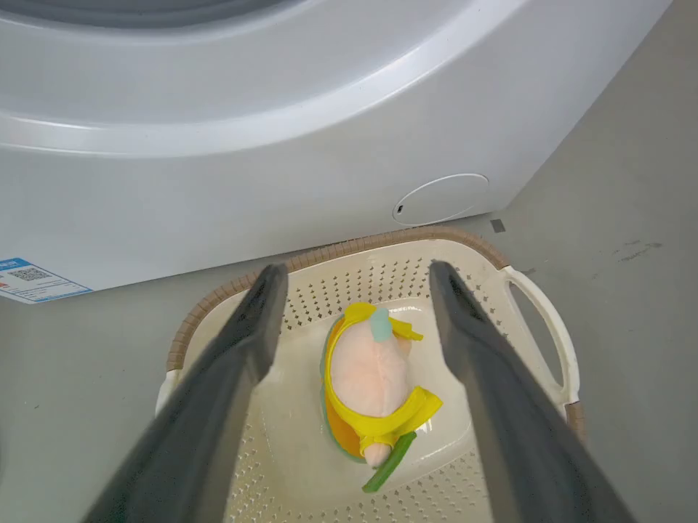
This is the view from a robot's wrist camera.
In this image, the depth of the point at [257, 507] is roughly 32.4 centimetres.
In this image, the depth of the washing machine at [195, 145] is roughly 25.5 centimetres.
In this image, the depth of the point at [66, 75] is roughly 20.4 centimetres.
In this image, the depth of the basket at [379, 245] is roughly 32.5 centimetres.
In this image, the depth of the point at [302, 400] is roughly 41.1 centimetres.
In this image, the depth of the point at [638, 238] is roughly 49.1 centimetres.
